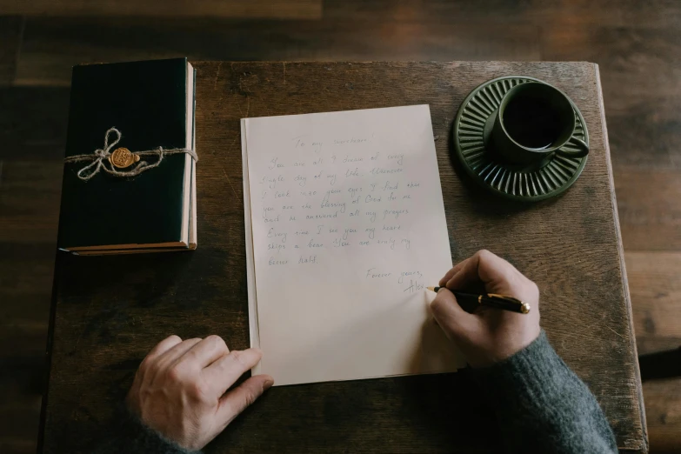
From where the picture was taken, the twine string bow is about 25 inches away.
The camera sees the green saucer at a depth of 26 inches.
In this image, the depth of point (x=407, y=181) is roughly 27 inches.
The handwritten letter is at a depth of 26 inches.
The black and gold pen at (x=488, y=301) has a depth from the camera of 23 inches.
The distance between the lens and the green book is 25 inches.
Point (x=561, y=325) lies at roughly 25 inches from the camera.
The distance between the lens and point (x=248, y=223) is 26 inches.
